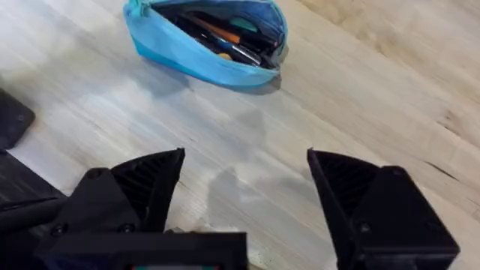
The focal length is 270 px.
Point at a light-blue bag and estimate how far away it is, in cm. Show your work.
Pixel: (166, 45)
Opposite edges: (134, 43), (285, 43)
Apparent size = 285 - 134 = 151 px
Real size ≈ 22.0 cm
Depth = focal length × real size / apparent size = 270 × 22.0 / 151 = 39.3 cm
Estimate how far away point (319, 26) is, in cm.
43.2
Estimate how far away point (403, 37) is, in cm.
42.5
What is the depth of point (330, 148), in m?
0.411
